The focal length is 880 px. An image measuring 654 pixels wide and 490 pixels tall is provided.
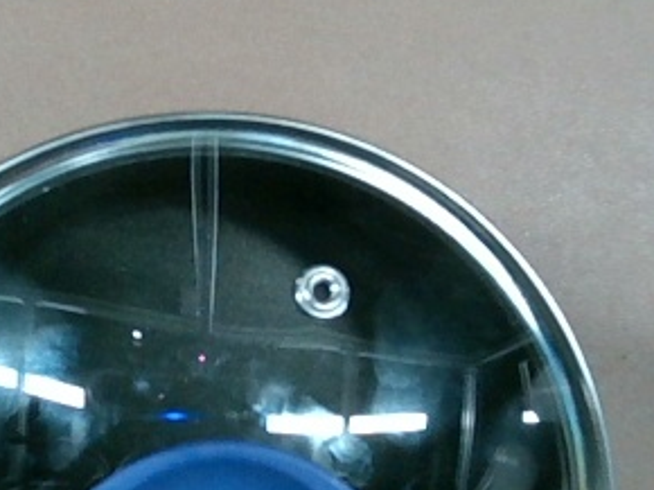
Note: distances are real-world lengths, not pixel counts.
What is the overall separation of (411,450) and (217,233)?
2.39 inches

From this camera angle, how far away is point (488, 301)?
0.181 m

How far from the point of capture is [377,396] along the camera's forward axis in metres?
0.182

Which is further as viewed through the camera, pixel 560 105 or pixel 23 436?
pixel 560 105

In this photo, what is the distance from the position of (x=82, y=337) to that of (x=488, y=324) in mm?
83

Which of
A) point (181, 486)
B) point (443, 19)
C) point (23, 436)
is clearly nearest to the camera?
point (181, 486)

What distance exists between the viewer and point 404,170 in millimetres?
180

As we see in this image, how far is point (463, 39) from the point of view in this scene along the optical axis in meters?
0.269

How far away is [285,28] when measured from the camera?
0.856 feet

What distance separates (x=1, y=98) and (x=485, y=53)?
14.5cm

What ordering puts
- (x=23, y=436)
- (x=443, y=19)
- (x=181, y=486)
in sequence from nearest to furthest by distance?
(x=181, y=486) → (x=23, y=436) → (x=443, y=19)

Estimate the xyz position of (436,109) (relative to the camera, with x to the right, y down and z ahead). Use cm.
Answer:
(3.3, -4.1, 26.8)

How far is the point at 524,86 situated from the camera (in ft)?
0.893

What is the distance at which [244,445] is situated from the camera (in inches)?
5.29

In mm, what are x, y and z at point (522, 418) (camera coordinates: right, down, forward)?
(39, 35, 180)

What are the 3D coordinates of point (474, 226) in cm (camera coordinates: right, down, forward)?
(3.0, -0.4, 18.0)

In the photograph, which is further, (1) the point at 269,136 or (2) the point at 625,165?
(2) the point at 625,165

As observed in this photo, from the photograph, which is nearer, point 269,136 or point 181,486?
point 181,486

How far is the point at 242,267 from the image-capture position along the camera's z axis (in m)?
0.188

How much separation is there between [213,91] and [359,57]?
4.5 centimetres

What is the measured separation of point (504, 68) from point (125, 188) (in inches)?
5.49

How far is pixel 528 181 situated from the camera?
0.272m

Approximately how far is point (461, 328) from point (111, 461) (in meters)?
0.076
